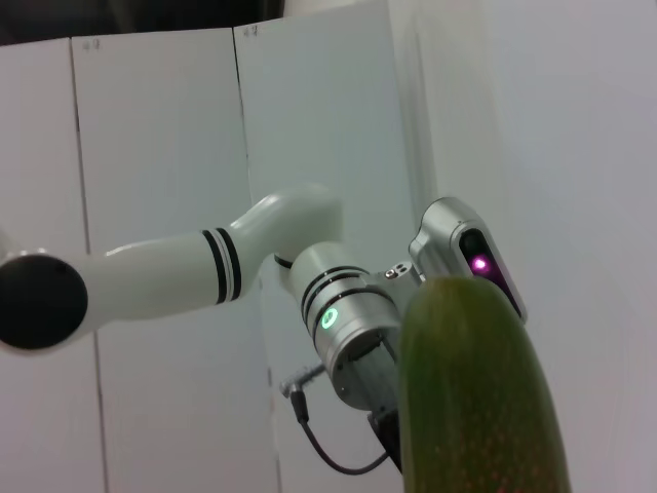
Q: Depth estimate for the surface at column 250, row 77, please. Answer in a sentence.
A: Relative to the camera, the surface at column 250, row 77 sits at a depth of 4.9 ft.
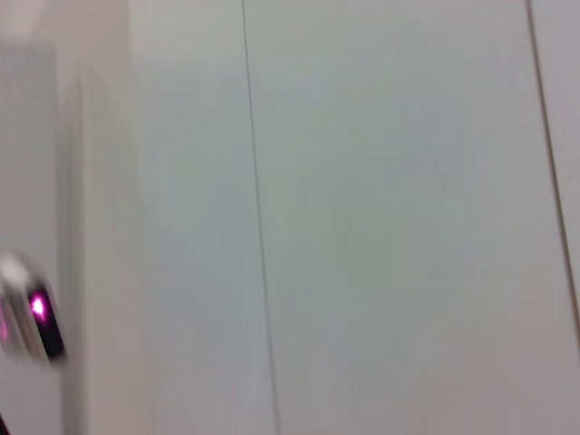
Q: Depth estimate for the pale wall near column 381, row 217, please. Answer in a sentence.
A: Relative to the camera, the pale wall near column 381, row 217 sits at a depth of 1.8 ft.
